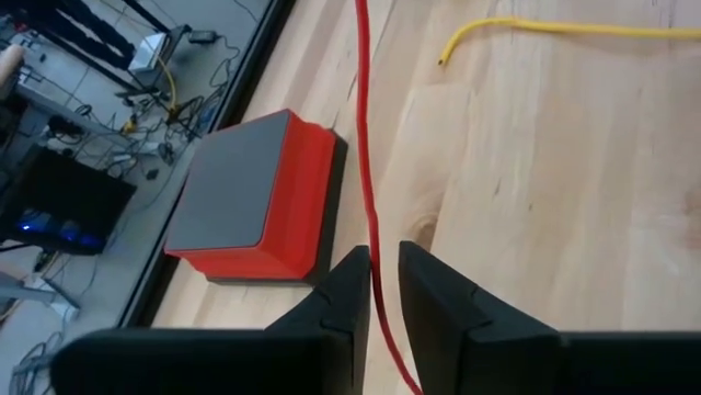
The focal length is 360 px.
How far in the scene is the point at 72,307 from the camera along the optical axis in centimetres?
190.0

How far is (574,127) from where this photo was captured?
18.3 centimetres

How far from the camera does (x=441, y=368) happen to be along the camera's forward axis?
7.1cm

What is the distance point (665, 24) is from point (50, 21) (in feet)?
9.494

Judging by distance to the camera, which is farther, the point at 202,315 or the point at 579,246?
the point at 202,315

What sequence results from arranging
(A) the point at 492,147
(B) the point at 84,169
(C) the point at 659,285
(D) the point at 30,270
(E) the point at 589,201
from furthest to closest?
(D) the point at 30,270 → (B) the point at 84,169 → (A) the point at 492,147 → (E) the point at 589,201 → (C) the point at 659,285

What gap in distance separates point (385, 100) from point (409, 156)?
0.188 feet

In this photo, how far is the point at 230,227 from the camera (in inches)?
8.35

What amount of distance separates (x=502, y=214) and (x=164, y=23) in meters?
3.306

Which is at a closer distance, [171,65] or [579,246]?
[579,246]

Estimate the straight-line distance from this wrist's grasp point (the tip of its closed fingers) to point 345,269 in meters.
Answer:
0.027

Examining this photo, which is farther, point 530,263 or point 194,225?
point 194,225

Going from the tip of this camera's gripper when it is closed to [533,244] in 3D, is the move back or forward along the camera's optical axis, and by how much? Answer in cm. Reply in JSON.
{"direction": "forward", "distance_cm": 6.1}

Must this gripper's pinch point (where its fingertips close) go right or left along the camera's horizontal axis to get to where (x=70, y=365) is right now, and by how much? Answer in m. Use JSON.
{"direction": "left", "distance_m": 0.037}

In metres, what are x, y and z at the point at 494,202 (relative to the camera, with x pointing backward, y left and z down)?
(-0.189, -0.075, 0.001)

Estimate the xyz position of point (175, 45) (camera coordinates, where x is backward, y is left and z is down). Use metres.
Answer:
(-2.420, 1.222, -1.068)

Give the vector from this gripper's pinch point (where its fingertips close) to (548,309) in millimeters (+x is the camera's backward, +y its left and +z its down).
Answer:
(-47, -77, 29)

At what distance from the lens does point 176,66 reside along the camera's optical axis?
2.507 meters

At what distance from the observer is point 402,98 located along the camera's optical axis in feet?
0.836

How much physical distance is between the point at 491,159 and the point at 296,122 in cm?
12.2

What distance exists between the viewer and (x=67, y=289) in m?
2.063

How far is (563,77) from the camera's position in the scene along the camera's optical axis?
197 millimetres

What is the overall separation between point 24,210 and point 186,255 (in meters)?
2.137

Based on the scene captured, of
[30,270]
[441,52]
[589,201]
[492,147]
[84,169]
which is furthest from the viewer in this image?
[30,270]

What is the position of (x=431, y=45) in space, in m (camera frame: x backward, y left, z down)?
(-0.261, -0.057, -0.114)

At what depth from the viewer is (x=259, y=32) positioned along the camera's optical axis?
375 millimetres

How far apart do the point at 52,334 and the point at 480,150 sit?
2.585 meters
